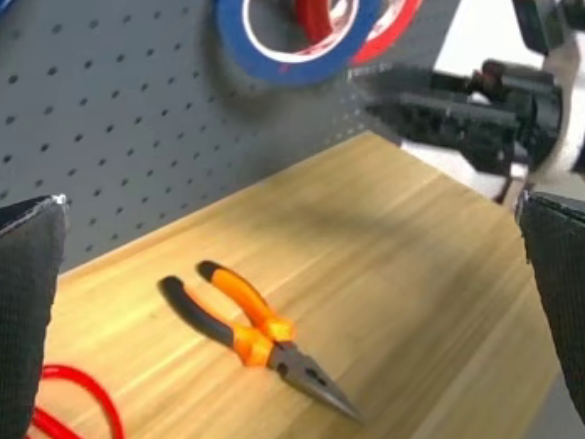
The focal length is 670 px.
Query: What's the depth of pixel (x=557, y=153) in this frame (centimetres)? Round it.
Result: 38
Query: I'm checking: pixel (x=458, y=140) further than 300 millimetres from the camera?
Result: Yes.
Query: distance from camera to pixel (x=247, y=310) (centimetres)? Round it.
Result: 46
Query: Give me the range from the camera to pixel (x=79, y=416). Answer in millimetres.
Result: 370
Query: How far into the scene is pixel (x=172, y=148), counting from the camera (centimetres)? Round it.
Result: 47
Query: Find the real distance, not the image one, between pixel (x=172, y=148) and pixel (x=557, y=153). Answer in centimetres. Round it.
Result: 25
